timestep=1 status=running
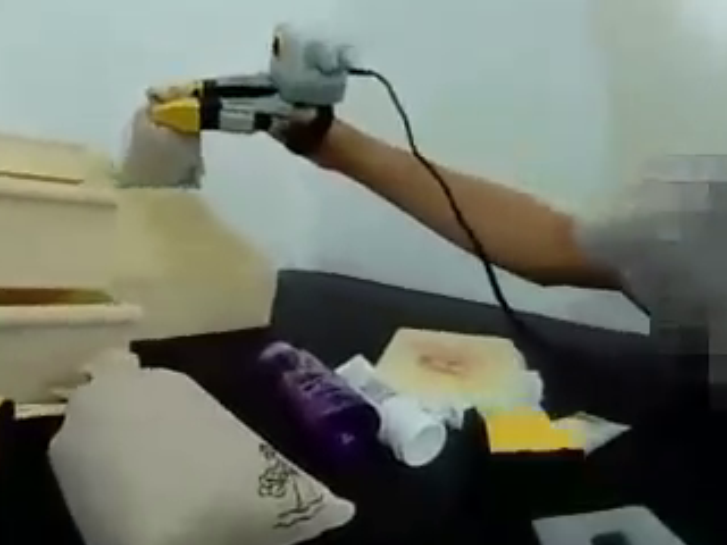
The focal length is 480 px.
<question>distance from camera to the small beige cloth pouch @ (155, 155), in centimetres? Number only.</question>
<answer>42.7</answer>
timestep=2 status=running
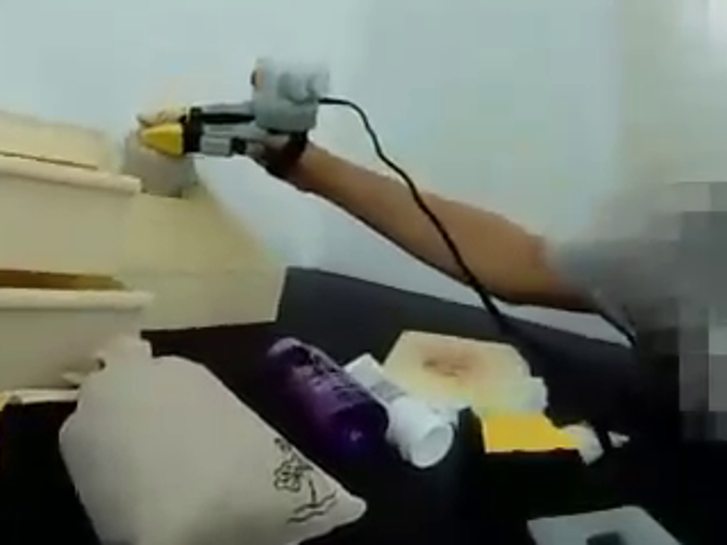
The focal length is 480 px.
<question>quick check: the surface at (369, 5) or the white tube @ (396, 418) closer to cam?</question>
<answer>white tube @ (396, 418)</answer>
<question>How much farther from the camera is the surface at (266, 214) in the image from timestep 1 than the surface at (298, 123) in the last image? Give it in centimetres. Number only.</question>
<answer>30.3</answer>
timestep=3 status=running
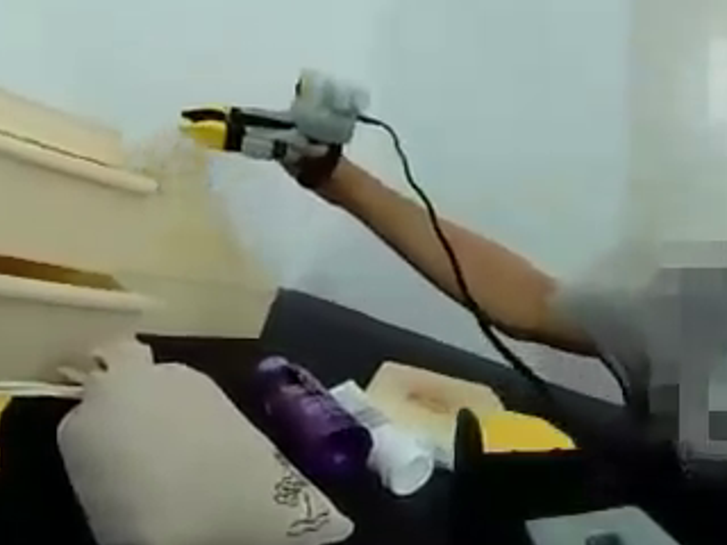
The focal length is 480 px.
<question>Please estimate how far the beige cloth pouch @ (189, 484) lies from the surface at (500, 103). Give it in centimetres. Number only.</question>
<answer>78.1</answer>
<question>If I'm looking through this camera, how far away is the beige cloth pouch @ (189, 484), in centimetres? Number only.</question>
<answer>12.3</answer>
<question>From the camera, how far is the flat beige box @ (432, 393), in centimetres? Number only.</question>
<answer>38.6</answer>
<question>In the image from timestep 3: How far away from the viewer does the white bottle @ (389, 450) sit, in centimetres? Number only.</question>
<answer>25.0</answer>
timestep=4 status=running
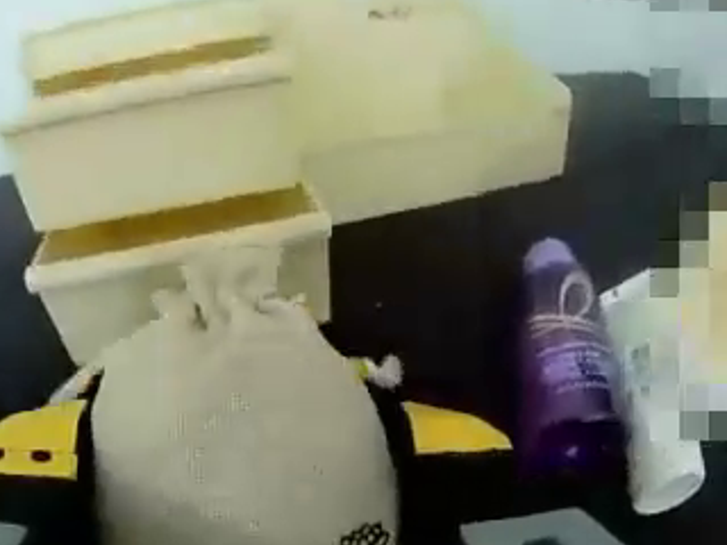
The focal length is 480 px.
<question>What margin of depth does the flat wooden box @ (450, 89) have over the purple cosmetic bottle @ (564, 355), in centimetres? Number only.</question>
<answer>24.8</answer>
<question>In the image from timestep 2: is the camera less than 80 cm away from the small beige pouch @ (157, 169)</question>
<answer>yes</answer>
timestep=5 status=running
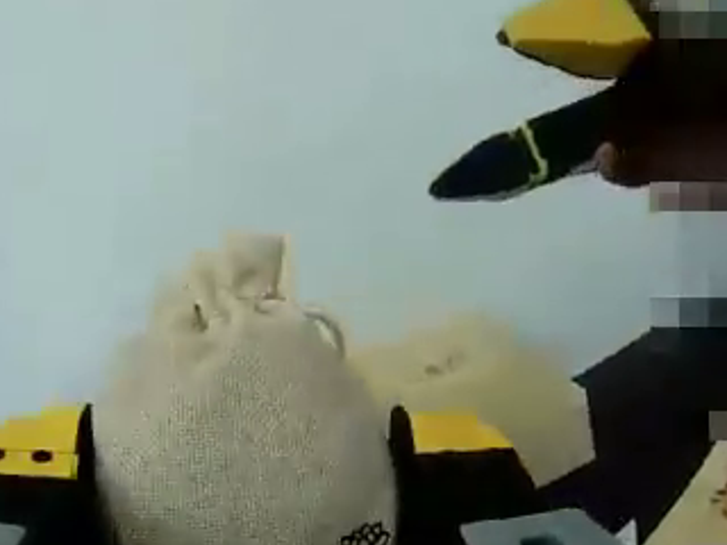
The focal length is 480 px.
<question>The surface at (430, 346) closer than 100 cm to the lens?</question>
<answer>yes</answer>
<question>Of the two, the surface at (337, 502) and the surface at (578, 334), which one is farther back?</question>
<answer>surface at (578, 334)</answer>
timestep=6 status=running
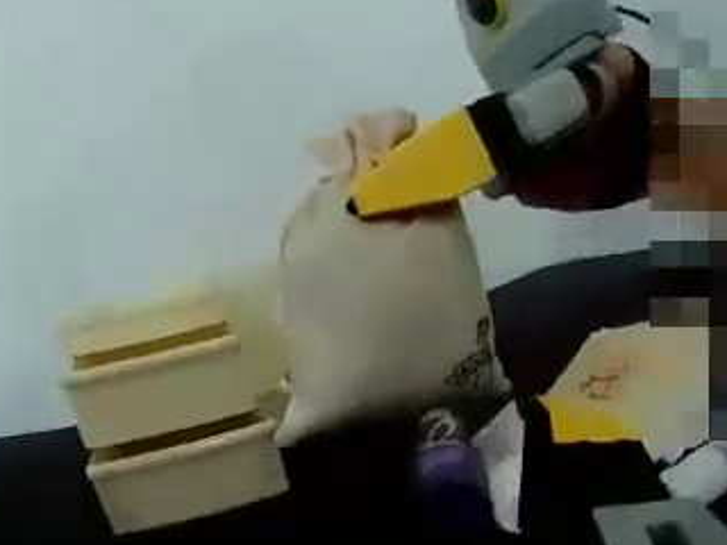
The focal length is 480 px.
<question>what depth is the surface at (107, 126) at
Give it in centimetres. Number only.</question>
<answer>54.5</answer>
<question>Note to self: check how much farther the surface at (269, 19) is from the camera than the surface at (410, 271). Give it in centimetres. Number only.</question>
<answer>48.3</answer>
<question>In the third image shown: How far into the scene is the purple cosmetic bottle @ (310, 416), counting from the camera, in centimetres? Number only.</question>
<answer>25.1</answer>
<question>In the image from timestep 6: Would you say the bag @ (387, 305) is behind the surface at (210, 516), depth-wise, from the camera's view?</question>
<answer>no</answer>
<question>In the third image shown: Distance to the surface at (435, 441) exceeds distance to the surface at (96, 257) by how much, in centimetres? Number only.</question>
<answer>6.2</answer>
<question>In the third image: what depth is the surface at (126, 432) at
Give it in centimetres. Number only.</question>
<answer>13.1</answer>
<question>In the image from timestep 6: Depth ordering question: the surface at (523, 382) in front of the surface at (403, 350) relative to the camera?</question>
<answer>no</answer>
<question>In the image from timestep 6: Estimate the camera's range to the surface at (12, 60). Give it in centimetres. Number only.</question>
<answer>48.4</answer>
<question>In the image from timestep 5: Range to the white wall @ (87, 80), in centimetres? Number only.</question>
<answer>58.7</answer>
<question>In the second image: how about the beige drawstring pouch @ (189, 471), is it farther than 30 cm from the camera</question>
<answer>no</answer>
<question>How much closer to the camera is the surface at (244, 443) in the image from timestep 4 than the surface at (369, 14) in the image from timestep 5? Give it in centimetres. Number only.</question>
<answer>56.5</answer>
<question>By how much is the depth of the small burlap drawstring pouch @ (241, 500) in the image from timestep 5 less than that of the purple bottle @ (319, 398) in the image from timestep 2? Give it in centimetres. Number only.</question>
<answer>17.3</answer>
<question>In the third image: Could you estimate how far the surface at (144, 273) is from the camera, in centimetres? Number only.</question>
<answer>33.5</answer>
